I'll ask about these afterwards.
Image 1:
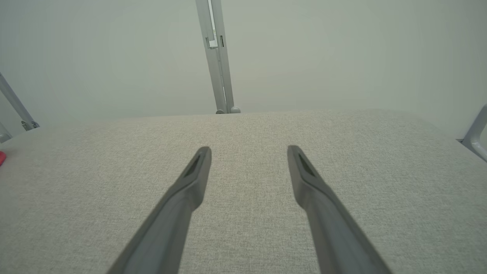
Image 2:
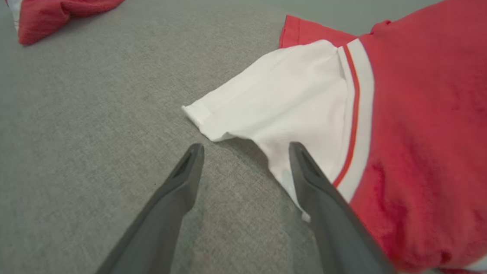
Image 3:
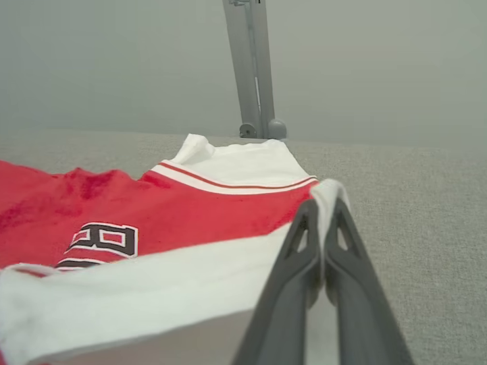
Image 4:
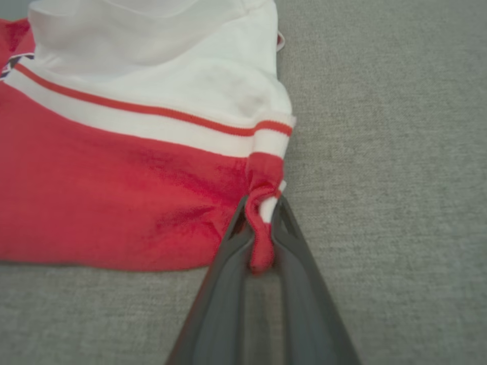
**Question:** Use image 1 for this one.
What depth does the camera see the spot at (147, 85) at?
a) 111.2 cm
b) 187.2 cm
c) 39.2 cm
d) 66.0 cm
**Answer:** d

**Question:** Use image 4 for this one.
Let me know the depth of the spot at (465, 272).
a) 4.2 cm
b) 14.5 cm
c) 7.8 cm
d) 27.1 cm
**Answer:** c

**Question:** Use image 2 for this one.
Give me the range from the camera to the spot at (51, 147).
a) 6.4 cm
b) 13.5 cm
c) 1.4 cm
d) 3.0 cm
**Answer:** b

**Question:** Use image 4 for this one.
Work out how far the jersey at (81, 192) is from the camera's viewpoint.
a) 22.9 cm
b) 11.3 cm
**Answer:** b

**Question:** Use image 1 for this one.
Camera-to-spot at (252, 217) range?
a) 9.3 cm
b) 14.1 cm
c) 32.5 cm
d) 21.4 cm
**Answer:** d

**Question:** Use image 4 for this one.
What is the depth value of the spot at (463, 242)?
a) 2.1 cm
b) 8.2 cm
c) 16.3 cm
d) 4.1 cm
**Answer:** b

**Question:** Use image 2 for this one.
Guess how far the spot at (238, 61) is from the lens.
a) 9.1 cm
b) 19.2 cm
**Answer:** b

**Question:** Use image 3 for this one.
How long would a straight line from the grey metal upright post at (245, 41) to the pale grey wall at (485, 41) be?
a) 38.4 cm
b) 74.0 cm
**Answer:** a

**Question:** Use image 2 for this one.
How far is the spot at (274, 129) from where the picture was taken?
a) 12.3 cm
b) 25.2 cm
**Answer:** a

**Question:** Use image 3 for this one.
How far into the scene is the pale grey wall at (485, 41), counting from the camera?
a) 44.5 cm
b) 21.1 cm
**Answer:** a

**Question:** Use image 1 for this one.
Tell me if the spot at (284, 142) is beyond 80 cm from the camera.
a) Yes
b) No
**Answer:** b

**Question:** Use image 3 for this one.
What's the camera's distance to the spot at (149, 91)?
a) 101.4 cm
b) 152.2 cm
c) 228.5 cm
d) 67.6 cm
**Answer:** d

